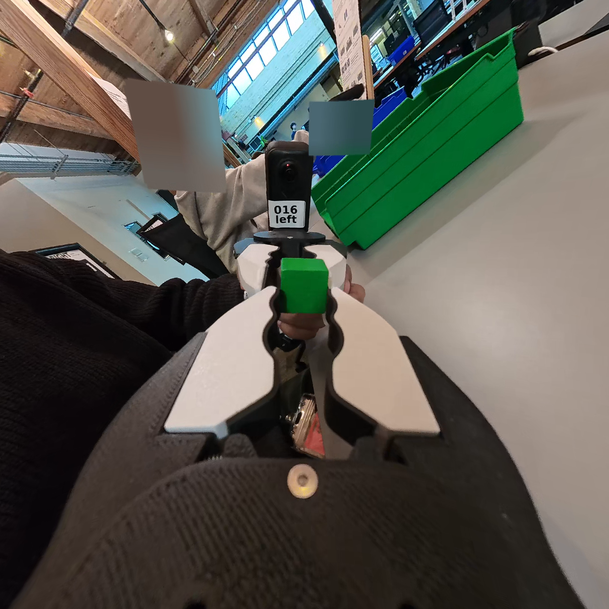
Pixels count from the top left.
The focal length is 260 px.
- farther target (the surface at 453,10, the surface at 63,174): surface at 63,174
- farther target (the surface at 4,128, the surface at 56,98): surface at 56,98
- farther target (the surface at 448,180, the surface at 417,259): surface at 448,180
